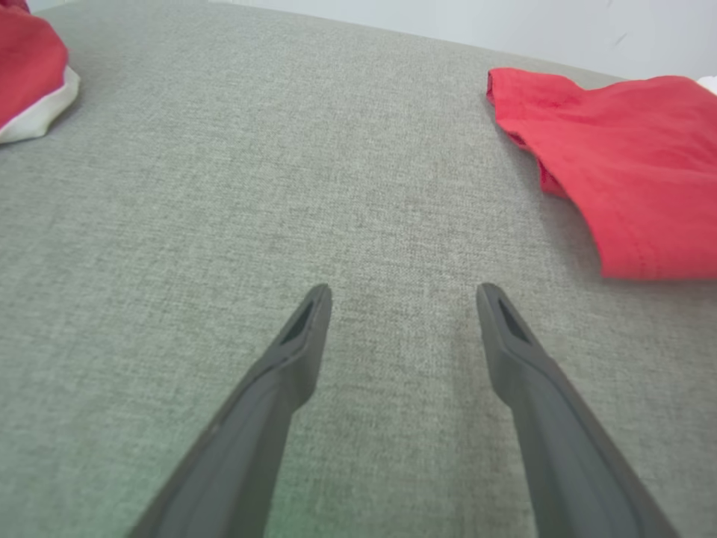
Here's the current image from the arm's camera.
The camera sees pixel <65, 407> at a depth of 10.0 cm.
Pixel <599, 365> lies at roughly 10.7 cm from the camera.
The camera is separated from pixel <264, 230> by 13.6 cm.
